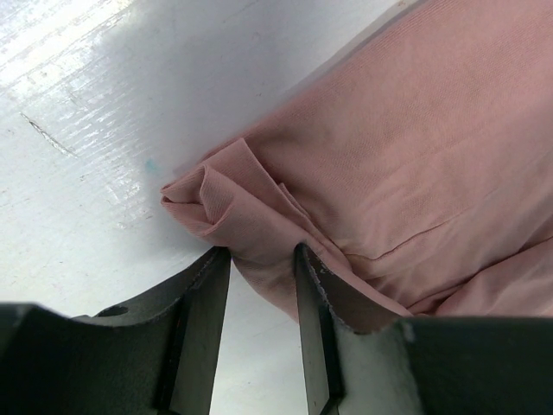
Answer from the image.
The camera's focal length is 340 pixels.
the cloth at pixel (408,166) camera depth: 14.8 cm
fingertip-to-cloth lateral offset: right: 6.4 cm
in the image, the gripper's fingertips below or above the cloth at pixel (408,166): below
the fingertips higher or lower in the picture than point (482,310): higher
